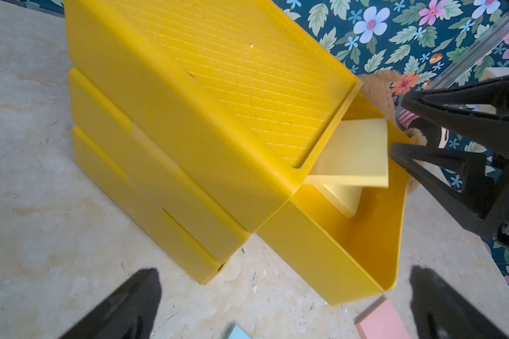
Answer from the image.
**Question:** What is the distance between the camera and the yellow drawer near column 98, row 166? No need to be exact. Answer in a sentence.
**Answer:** The yellow drawer near column 98, row 166 is at a depth of 28 centimeters.

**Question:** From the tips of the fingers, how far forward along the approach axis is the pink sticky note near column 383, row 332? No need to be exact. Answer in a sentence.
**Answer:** The approach-axis offset between the TCP and the pink sticky note near column 383, row 332 is 16 centimeters.

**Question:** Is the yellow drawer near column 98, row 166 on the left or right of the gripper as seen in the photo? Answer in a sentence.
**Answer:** For alignment with the yellow drawer near column 98, row 166, the direction of travel is left.

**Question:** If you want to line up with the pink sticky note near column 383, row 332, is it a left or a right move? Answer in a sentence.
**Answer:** The side of the gripper that the pink sticky note near column 383, row 332 is on is the right.

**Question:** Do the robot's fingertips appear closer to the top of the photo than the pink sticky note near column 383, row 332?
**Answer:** Yes.

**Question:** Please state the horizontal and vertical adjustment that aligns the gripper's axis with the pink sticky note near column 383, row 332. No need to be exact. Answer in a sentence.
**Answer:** The sideways and vertical offset from the gripper's axis to the pink sticky note near column 383, row 332 is 14 centimeters to the right and 33 centimeters down.

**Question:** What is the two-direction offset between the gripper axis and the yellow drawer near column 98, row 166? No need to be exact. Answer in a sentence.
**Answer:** To center the yellow drawer near column 98, row 166 on the tool axis, the gripper moves 20 centimeters to the left and 7 centimeters down.

